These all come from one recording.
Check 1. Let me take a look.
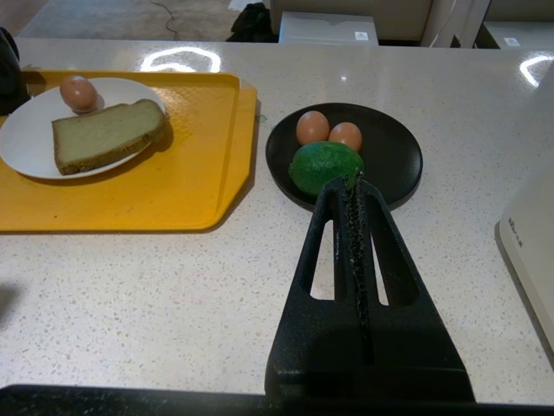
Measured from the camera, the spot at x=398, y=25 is 198.2 centimeters away.
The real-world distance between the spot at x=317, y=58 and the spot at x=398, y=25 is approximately 164.8 centimeters.
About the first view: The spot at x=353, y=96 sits 57.4 centimeters from the camera.
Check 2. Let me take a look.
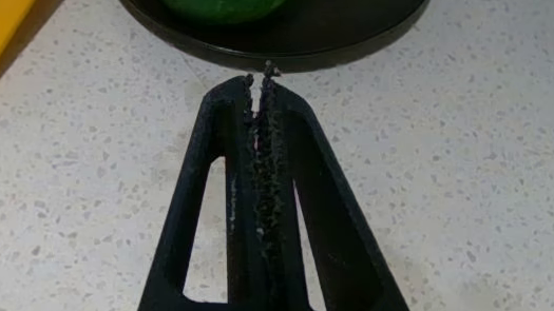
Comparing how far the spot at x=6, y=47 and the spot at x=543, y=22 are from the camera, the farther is the spot at x=543, y=22.
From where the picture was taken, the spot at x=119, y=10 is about 36.4 centimeters away.
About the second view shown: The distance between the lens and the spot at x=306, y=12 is 37.5 centimeters.
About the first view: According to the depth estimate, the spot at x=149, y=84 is 60.1 centimeters from the camera.
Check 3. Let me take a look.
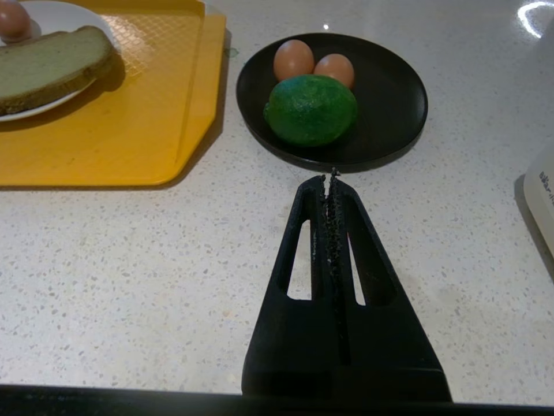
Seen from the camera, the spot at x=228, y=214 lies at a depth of 33.0 centimeters.
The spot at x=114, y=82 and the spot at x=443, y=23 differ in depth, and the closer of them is the spot at x=114, y=82.
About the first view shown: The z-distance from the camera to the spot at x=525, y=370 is 31.8 centimeters.
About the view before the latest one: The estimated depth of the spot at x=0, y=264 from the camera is 28.4 centimeters.
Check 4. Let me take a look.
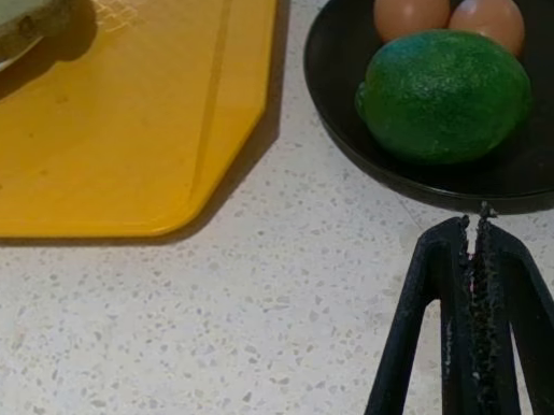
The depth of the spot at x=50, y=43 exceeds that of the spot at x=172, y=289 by 11.5 centimeters.
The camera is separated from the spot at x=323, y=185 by 36.5 centimeters.
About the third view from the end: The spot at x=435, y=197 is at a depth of 33.8 centimeters.
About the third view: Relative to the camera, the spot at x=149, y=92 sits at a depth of 40.8 centimeters.
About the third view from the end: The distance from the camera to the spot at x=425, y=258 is 32.0 centimeters.
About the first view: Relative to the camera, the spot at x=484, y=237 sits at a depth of 40.9 centimeters.
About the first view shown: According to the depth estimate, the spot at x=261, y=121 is 54.2 centimeters from the camera.
